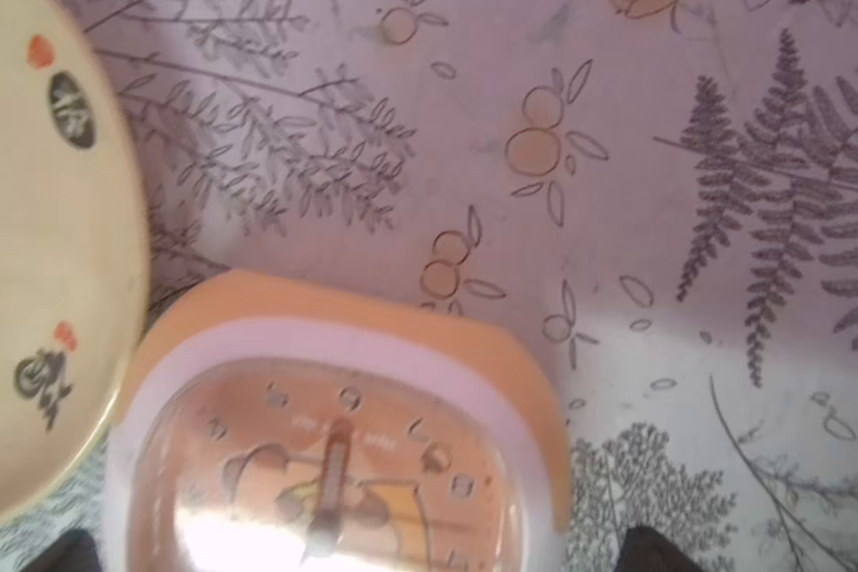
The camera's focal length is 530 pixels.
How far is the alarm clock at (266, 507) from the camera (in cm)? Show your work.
Physical size ≈ 9.5 cm
Edges: (107, 473), (558, 571)
Apparent size = √((558 - 107)² + (571 - 473)²) = 462 px
Depth = focal length × physical size / apparent size = 530 × 9.5 / 462 = 10.9 cm
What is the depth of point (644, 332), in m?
0.133
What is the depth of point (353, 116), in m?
0.132
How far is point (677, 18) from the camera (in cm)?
12.3
